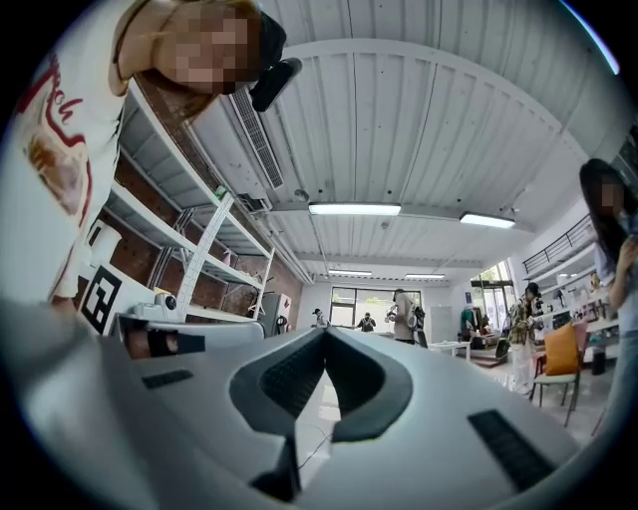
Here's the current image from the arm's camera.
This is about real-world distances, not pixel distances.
Prompt: How far off is the spot at pixel (294, 322) from the spot at pixel (434, 141)?
Response: 5.68 m

Prompt: Check which of the spot at pixel (251, 125) and the spot at pixel (366, 281) is farther from the camera.
Response: the spot at pixel (366, 281)

Prompt: Give me the depth of the spot at pixel (338, 183).
Response: 2.04 m

Prompt: Now determine: the spot at pixel (221, 228) or the spot at pixel (294, 322), which is farther from the camera?
Response: the spot at pixel (294, 322)

